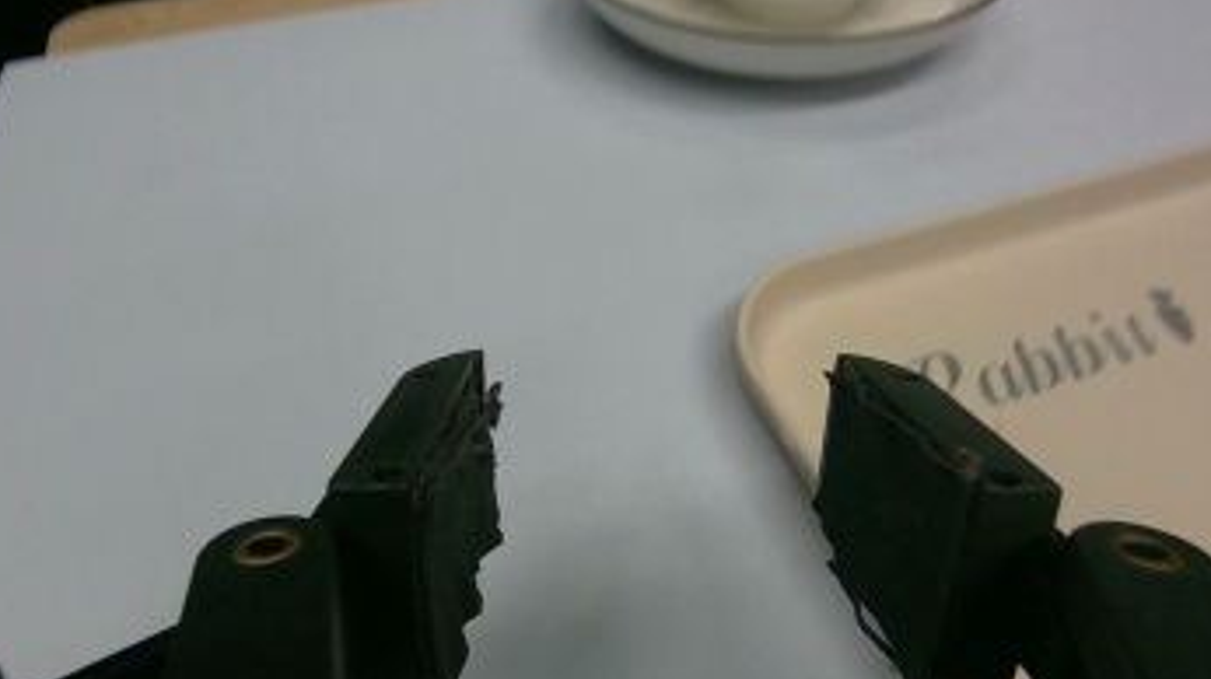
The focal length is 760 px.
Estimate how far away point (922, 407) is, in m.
0.09
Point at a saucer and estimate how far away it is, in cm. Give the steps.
Position in the image: (792, 47)
Endpoints: (610, 24), (967, 24)
Apparent span = 967 - 610 = 357 px
Real span ≈ 12.6 cm
Depth = focal length * real span / apparent span = 760 * 12.6 / 357 = 26.8 cm
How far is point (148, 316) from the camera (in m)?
0.22
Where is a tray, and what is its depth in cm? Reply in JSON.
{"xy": [1111, 309], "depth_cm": 21.3}
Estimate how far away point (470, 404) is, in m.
0.09
